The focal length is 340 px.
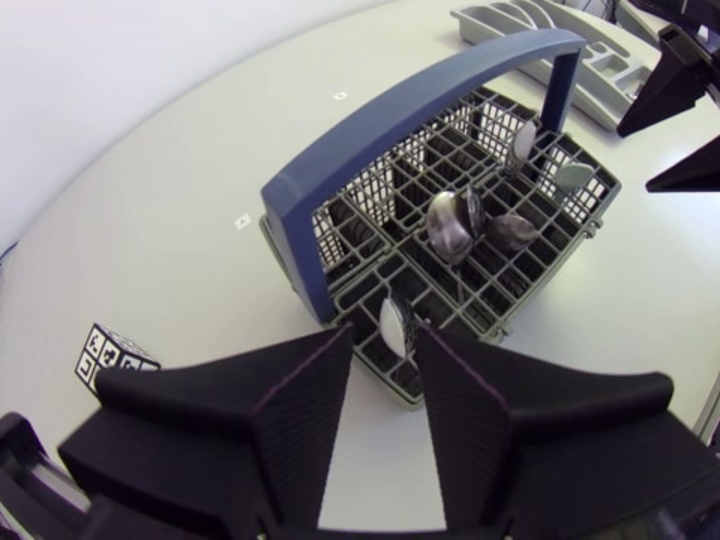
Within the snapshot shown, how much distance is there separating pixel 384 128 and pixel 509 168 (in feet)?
0.431

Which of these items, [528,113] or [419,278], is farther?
[528,113]

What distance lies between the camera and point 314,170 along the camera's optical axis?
0.336 feet

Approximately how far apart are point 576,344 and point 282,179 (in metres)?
0.286

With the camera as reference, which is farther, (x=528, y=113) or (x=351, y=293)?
(x=528, y=113)

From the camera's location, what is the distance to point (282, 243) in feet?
0.392

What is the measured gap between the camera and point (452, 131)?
0.225 metres

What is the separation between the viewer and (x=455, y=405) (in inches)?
2.70

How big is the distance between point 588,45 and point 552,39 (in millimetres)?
593

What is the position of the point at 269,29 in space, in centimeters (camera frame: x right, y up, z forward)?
(-18.9, 46.6, 53.0)

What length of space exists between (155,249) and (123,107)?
0.342 m

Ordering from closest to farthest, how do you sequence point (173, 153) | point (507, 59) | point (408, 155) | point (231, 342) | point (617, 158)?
1. point (507, 59)
2. point (408, 155)
3. point (231, 342)
4. point (617, 158)
5. point (173, 153)

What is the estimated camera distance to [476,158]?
0.217 metres

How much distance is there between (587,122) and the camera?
1.224 ft

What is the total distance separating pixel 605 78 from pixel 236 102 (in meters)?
0.588

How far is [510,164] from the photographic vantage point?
7.63 inches

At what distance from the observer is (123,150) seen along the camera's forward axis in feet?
1.553

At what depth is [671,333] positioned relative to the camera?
0.240 meters

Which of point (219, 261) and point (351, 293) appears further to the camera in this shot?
point (219, 261)

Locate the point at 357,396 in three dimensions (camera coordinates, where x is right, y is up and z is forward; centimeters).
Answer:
(-0.3, -10.6, 27.0)

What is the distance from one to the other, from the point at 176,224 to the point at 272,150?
0.505 feet

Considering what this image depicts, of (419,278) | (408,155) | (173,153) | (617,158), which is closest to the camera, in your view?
(419,278)

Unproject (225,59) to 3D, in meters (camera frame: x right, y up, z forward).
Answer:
(-0.269, 0.398, 0.528)
